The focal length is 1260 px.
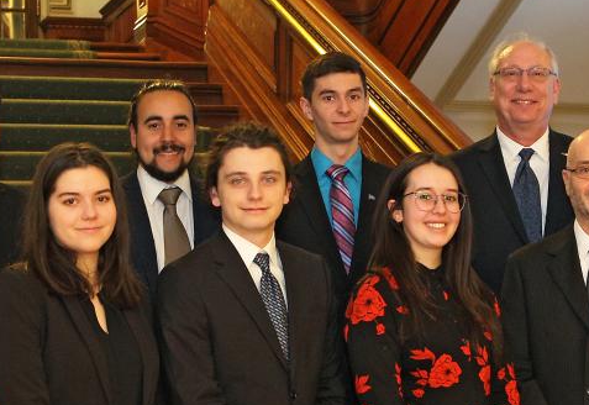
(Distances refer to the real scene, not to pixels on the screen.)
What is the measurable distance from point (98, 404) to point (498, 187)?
130 cm

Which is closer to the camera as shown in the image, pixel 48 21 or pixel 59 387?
pixel 59 387

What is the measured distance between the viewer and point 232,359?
2677 millimetres

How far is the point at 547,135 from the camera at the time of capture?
11.2ft

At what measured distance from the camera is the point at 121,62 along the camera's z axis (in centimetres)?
648

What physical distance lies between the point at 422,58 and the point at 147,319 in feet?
12.9

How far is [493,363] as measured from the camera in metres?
2.80

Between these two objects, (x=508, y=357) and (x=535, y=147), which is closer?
(x=508, y=357)

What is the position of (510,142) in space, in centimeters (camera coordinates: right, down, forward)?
(58, -16, 339)

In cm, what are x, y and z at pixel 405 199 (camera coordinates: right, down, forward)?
(25, -1, 286)

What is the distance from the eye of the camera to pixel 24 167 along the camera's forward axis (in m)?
5.16

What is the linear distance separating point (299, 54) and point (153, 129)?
6.86ft

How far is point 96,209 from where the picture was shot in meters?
2.58

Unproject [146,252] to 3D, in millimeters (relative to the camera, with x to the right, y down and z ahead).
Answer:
(-377, 128, 3245)

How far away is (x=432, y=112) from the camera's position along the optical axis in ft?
12.6

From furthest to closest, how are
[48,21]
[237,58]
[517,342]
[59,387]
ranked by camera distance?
[48,21], [237,58], [517,342], [59,387]

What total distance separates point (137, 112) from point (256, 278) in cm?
90

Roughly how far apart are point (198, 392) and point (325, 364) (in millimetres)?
340

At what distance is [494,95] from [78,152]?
1.30m

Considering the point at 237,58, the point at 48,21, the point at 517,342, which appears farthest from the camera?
the point at 48,21

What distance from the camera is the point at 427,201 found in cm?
283

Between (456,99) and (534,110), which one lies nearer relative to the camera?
(534,110)

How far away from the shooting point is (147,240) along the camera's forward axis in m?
3.27
